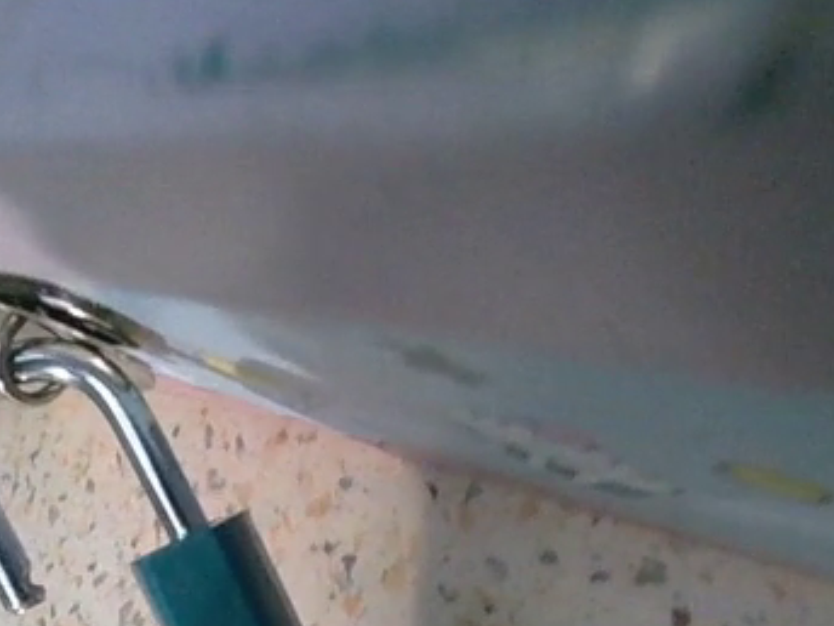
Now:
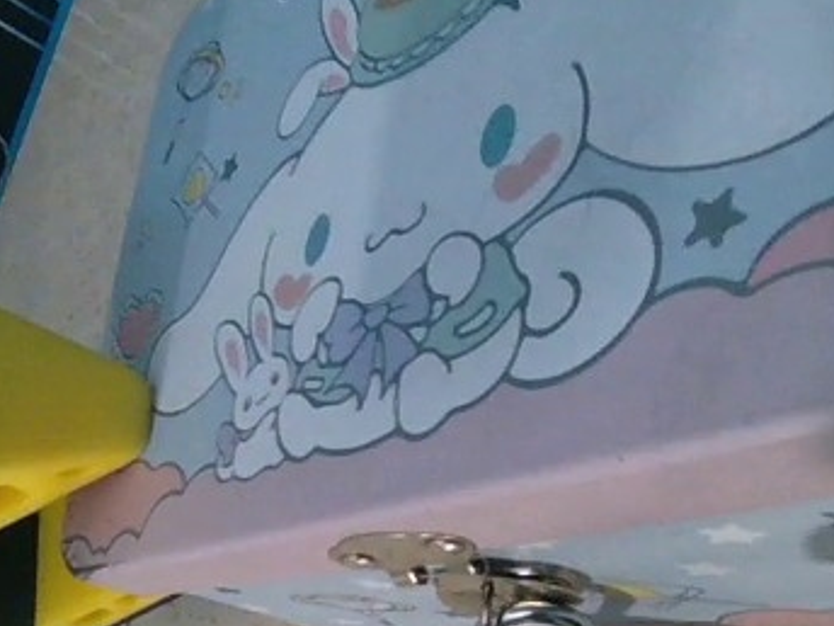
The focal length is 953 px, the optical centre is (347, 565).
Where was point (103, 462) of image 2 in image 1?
out of view
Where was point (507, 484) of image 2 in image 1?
moved
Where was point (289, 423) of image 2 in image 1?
moved
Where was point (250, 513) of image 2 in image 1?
moved
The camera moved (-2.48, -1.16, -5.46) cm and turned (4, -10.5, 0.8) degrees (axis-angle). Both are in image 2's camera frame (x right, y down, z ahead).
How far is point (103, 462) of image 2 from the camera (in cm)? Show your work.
In image 1: out of view, so can't triangulate
Estimated depth: about 16.1 cm
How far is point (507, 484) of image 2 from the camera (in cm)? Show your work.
In image 1: it moved, so can't triangulate
Estimated depth: about 9.7 cm
